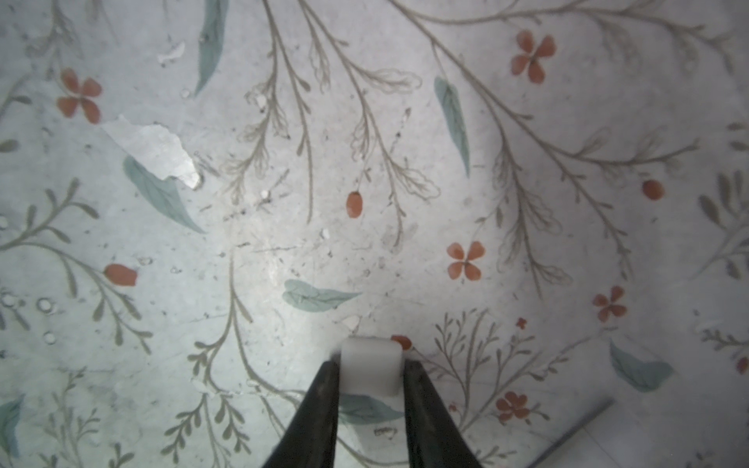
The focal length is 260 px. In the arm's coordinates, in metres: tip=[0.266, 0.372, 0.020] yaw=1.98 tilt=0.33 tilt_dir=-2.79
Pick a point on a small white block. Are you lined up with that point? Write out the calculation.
Small white block: at (370, 357)
Spot straight below the gripper: (373, 378)
Error right in the image ≈ -0.001 m
Error up in the image ≈ 0.009 m
Image right, in the arm's axes = (cos(yaw), sin(yaw)) = (cos(1.98), sin(1.98)) = (-0.398, 0.917)
Image up, in the arm's axes = (-sin(yaw), cos(yaw)) = (-0.917, -0.398)
Move = error right × image right + error up × image up = -0.001 × (-0.398, 0.917) + 0.009 × (-0.917, -0.398) = (-0.008, -0.004) m
Target = tip + move = (0.266, 0.372) + (-0.008, -0.004) = (0.258, 0.368) m
Length of the move = √((-0.008)² + (-0.004)²) = 0.009 m
Lined up (within 0.02 m)? 0.009 < 0.02, so yes
